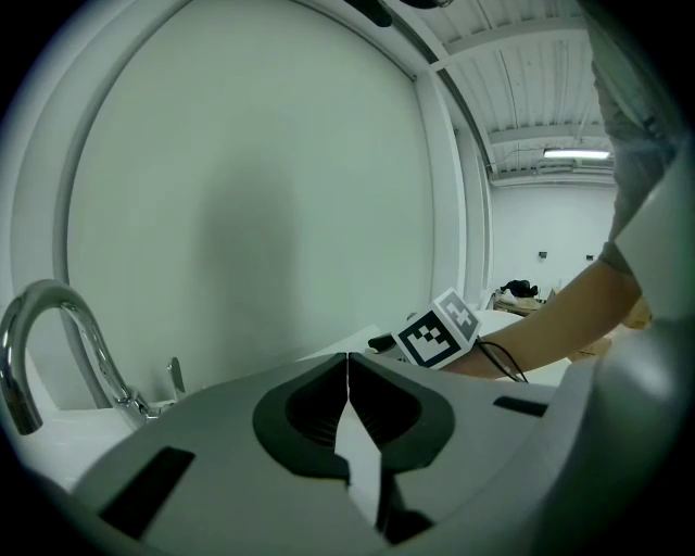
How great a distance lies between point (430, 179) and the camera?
917 mm

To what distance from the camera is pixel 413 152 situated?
30.27 inches

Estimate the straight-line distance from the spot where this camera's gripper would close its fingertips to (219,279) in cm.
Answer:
34.7

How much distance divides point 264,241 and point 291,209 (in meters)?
0.111

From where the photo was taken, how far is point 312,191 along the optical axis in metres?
0.424

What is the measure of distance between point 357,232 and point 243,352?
1.605ft

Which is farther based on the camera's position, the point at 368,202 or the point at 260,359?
the point at 368,202

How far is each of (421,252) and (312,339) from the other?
0.749m

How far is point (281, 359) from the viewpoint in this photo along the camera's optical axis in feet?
1.345

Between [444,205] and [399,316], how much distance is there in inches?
29.58

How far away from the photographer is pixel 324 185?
0.446 meters

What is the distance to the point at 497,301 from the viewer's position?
1246 mm

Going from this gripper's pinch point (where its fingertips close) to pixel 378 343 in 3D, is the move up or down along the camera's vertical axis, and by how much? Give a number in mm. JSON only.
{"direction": "down", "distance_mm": 84}

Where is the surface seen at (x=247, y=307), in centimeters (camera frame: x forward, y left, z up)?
(34.5, 23.6, -7.3)

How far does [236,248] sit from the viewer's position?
32.0 centimetres

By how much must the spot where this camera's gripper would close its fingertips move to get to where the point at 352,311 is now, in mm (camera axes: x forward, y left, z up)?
(459, -8, -68)

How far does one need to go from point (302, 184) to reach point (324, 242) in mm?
175

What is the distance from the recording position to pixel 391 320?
2.434 feet

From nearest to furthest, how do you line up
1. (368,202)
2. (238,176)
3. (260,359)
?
(238,176) < (260,359) < (368,202)

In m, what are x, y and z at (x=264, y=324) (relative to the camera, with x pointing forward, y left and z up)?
(0.374, 0.208, -0.118)

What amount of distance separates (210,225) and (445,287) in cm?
118.0

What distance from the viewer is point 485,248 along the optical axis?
78.94 inches

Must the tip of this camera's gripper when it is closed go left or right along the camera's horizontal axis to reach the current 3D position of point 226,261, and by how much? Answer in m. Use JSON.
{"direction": "left", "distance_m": 0.272}

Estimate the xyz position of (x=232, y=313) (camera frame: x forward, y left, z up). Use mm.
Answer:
(324, 261, -83)

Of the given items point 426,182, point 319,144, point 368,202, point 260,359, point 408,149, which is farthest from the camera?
point 426,182

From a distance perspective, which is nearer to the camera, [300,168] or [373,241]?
[300,168]

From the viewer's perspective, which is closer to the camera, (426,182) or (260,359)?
(260,359)
